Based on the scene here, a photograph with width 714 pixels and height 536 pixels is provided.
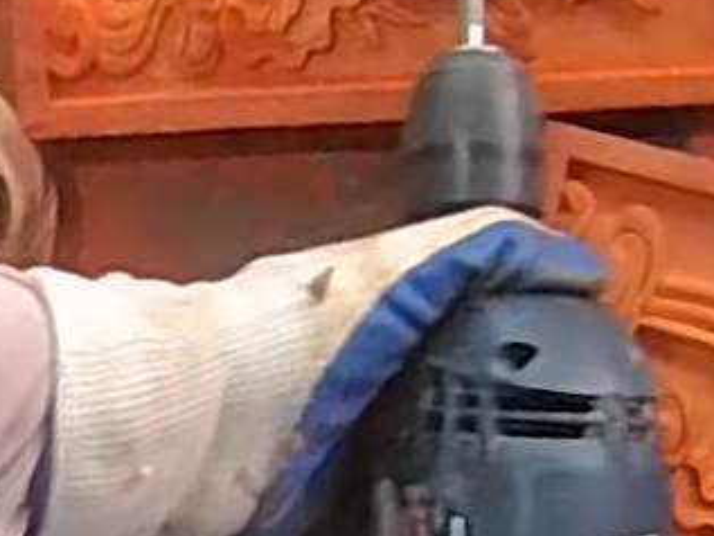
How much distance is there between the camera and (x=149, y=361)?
13.09 inches

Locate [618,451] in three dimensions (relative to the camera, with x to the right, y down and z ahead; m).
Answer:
(0.065, 0.045, 0.359)

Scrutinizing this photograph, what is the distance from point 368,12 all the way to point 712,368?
0.160 meters

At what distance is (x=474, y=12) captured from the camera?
0.427m

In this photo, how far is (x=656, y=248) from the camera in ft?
1.533

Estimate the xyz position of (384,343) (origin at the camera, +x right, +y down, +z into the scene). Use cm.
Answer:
(0.7, 1.9, 36.2)

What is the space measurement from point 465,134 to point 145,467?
13.8cm

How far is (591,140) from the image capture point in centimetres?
47.0

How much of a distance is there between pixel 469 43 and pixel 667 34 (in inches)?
3.18

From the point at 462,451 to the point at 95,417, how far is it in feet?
0.304

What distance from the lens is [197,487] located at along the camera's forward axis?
1.155ft

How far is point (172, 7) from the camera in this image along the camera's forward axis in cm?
47.5

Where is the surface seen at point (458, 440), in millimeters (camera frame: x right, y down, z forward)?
(25, 43, 365)

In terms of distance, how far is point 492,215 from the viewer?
381 mm

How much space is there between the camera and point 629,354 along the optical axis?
0.377 metres

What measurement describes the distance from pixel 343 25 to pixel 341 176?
0.055 metres

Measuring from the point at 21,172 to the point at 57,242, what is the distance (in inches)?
1.36

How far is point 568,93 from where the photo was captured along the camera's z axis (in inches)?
18.69
